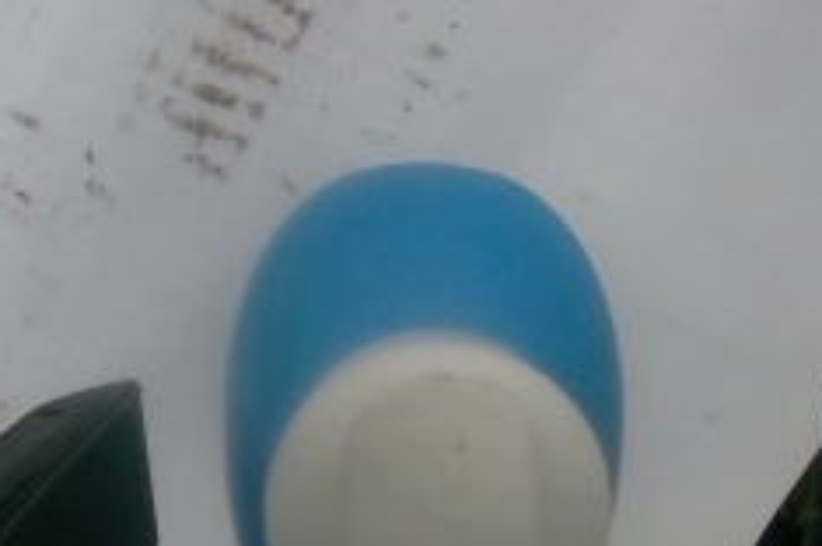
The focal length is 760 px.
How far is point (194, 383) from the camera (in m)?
0.258
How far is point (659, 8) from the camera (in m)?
0.241
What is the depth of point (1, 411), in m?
0.259
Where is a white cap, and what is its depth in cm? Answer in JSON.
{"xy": [442, 488], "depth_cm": 6.0}
